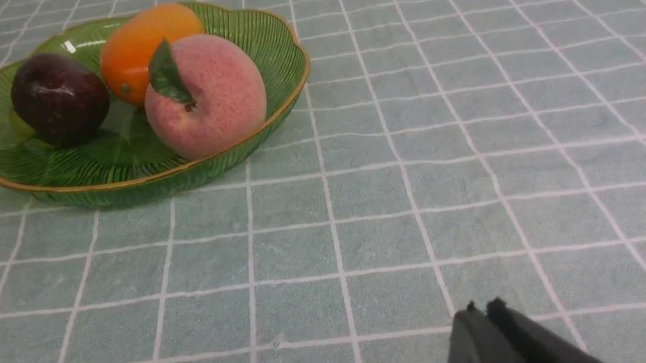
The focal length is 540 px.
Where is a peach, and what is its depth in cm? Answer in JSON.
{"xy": [203, 124], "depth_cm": 32.0}
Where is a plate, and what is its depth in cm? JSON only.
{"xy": [115, 172], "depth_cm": 37.3}
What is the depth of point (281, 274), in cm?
28.5
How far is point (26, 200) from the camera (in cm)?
36.2
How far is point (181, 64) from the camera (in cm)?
31.4
